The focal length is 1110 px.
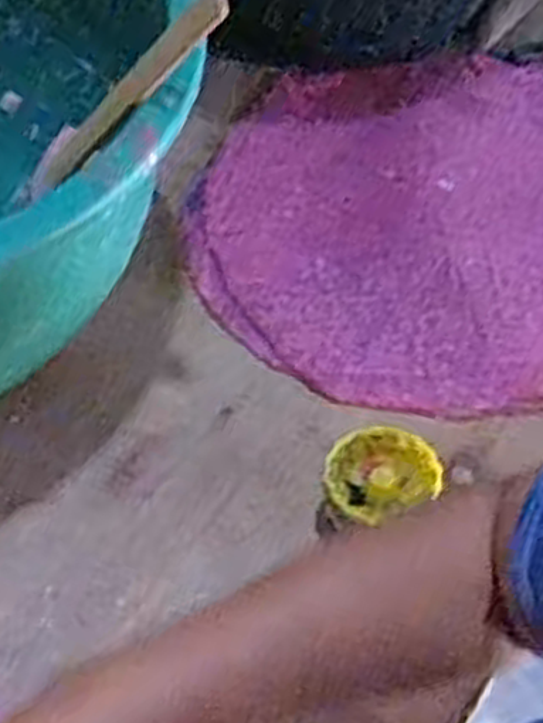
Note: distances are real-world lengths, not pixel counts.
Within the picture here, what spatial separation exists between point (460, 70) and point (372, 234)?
0.199 meters

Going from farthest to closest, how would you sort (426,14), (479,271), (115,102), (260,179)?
(426,14)
(260,179)
(479,271)
(115,102)

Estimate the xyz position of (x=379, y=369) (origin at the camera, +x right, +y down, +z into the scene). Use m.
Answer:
(0.069, 0.006, 0.718)

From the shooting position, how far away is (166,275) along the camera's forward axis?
0.764m

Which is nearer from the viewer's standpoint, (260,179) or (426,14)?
(260,179)

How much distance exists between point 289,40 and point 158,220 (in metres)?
0.250

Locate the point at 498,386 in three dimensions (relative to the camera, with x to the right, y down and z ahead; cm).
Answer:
(14.2, 1.7, 70.8)

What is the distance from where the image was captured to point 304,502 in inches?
25.59

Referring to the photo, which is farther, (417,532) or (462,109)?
(462,109)

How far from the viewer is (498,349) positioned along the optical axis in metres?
0.722

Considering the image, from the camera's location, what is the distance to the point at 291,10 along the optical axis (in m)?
0.912

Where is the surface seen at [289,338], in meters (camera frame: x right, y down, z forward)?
(0.012, -0.015, 0.739)

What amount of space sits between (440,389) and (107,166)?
10.88 inches

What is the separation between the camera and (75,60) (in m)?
0.784

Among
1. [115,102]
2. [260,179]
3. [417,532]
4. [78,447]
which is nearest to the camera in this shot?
[417,532]

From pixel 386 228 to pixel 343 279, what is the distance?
50 millimetres

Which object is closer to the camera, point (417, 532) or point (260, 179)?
point (417, 532)

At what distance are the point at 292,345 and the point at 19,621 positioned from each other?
260 mm

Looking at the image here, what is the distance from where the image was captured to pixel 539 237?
786 millimetres

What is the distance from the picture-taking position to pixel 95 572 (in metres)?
0.606

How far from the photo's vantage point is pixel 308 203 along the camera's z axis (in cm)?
81.6

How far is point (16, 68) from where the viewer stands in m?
0.793

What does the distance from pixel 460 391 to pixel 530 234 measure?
5.74 inches
